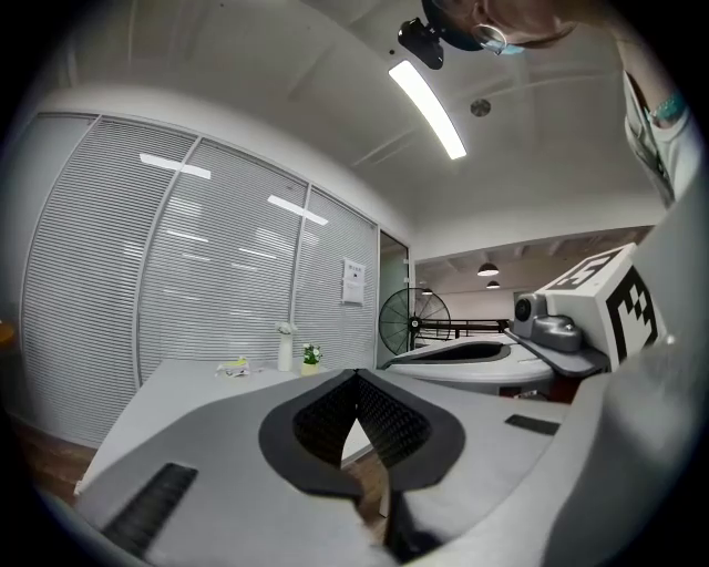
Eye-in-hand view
**Question:** Find the real distance, not the image one, between point (406, 229) and point (253, 150).
**Answer:** around 8.8 feet

**Question:** Between point (406, 229) and point (363, 292), which is further from where the shot was taken?
**Answer:** point (406, 229)

**Question:** From the camera, how far is point (412, 140)?
**Answer:** around 6.2 feet

**Question:** Need depth of point (391, 258) from the camera.
**Answer:** around 9.2 feet

**Question:** Compute the depth of point (464, 215) in camera coordinates.
**Answer:** around 8.0 feet

**Question:** Estimate the true distance between point (310, 289) and point (464, 215).
**Answer:** around 9.1 feet

**Question:** i need the depth for point (310, 289)
**Answer:** around 5.0 feet

